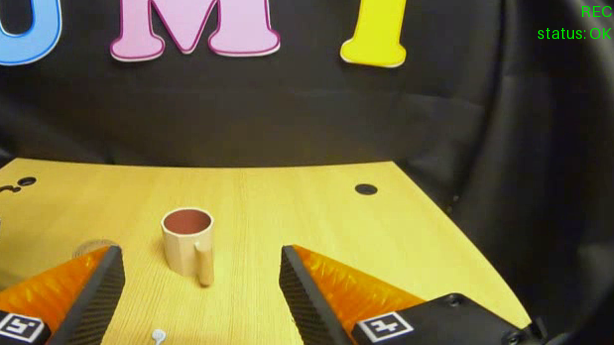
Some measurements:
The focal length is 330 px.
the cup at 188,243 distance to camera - 0.406 m
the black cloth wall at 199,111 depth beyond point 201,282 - 0.247 m
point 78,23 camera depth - 0.447 m
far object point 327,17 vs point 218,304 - point 327,17
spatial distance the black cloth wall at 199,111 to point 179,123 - 0.060 m
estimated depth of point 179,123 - 0.658 m
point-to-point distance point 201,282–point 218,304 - 0.045 m
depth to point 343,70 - 0.669 m
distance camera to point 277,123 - 0.714 m
